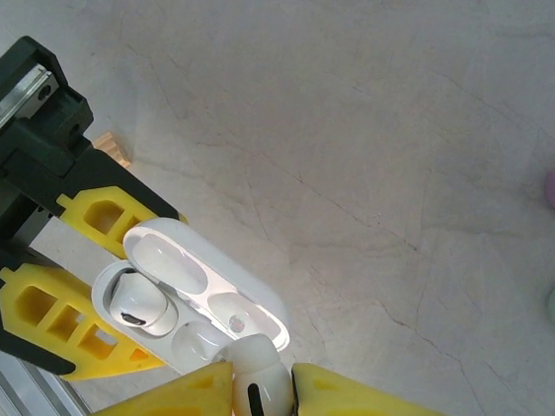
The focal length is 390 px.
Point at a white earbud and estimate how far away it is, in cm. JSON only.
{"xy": [139, 306], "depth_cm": 11.7}
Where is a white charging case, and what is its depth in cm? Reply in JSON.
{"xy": [209, 290], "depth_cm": 12.0}
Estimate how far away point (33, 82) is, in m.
0.123
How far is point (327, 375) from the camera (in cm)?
8.3
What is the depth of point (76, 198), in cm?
12.2
